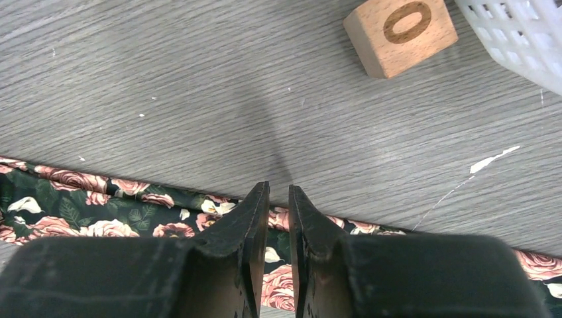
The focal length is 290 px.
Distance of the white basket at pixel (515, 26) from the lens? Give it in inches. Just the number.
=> 3.8
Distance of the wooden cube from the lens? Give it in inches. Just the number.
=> 4.2
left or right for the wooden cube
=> right
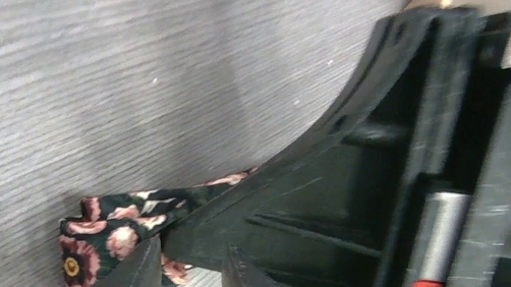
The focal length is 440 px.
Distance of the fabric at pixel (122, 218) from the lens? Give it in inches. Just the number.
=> 6.6
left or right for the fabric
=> left
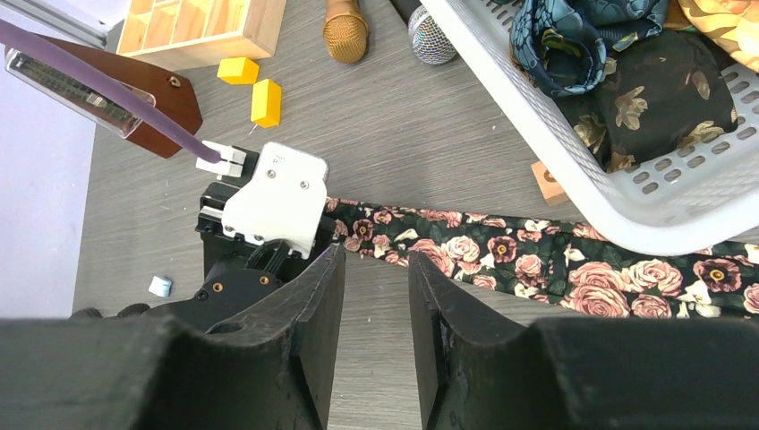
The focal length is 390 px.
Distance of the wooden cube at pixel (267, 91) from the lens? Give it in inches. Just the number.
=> 18.2
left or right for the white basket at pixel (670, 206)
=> right
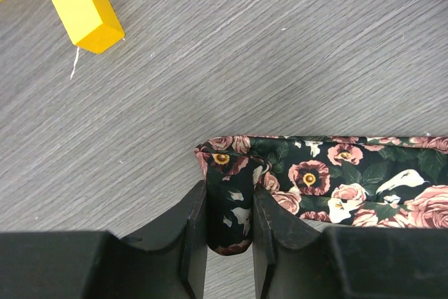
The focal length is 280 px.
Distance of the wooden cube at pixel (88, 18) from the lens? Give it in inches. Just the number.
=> 6.6
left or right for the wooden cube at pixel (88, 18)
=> left
